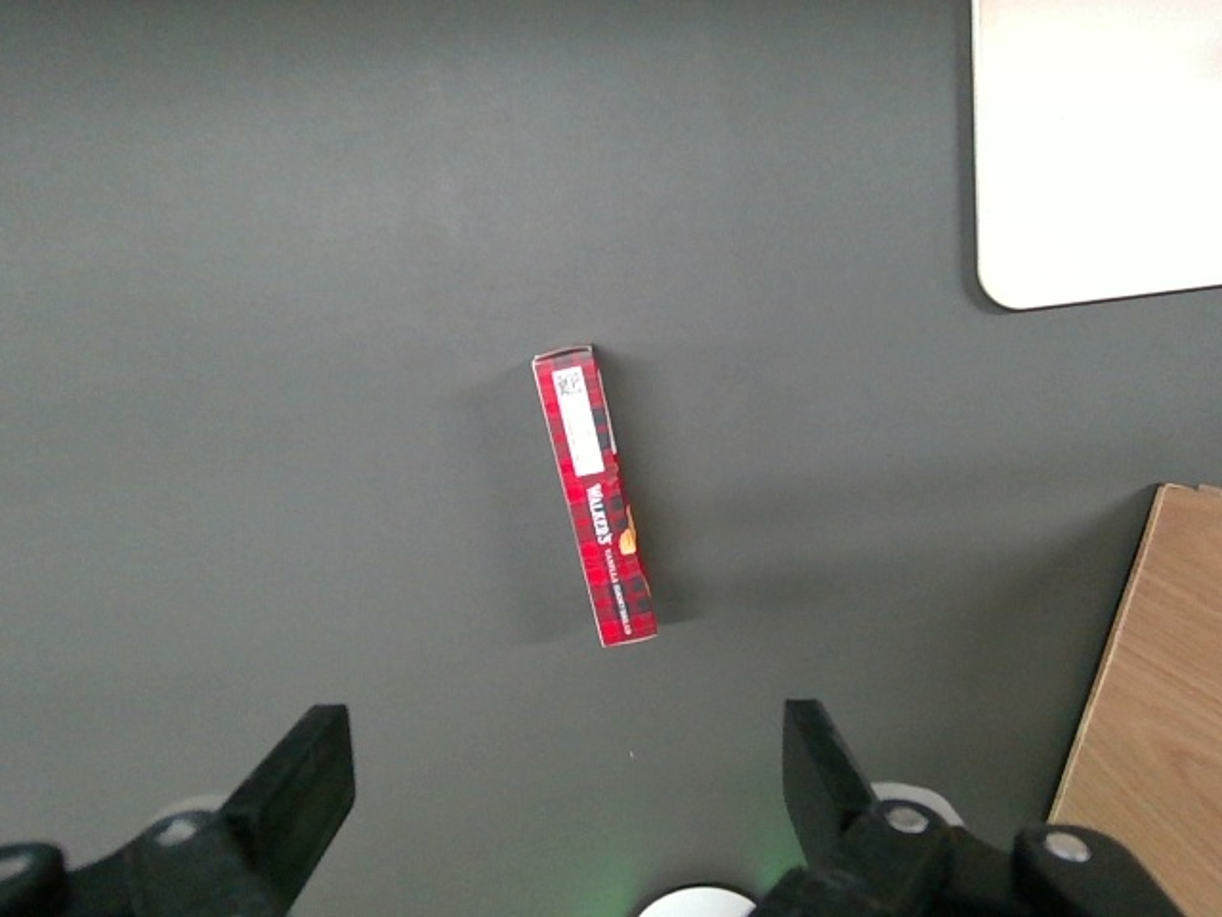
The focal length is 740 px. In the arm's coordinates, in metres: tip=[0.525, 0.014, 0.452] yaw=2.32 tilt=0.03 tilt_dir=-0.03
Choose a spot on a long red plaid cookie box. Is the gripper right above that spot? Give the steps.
Long red plaid cookie box: at (566, 373)
Going straight down, the gripper lands at: (605, 449)
Error right in the image ≈ -0.026 m
Error up in the image ≈ 0.053 m
Image right, in the arm's axes = (cos(yaw), sin(yaw)) = (cos(2.32), sin(2.32)) = (-0.681, 0.732)
Image up, in the arm's axes = (-sin(yaw), cos(yaw)) = (-0.732, -0.681)
Move = error right × image right + error up × image up = -0.026 × (-0.681, 0.732) + 0.053 × (-0.732, -0.681) = (-0.021, -0.055) m
Target = tip + move = (0.525, 0.014) + (-0.021, -0.055) = (0.504, -0.041) m
Length of the move = √((-0.021)² + (-0.055)²) = 0.059 m
Lined up (within 0.02 m)? 0.059 ≥ 0.02, so no
